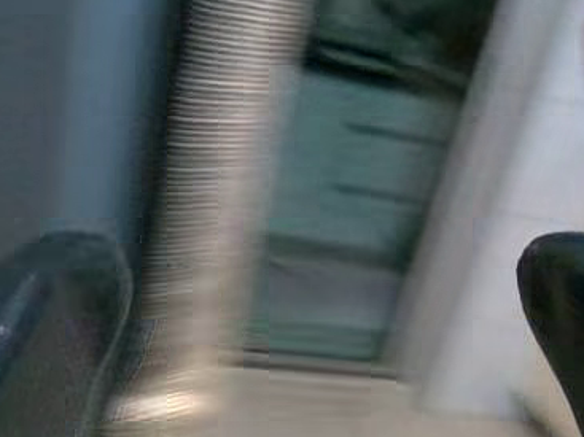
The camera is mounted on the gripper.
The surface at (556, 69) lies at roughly 1102 mm from the camera.
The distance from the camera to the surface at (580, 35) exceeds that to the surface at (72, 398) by 1005 mm.
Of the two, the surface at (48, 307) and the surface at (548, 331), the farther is the surface at (548, 331).
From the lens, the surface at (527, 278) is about 99 mm away.
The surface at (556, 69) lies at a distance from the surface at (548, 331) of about 1124 mm.
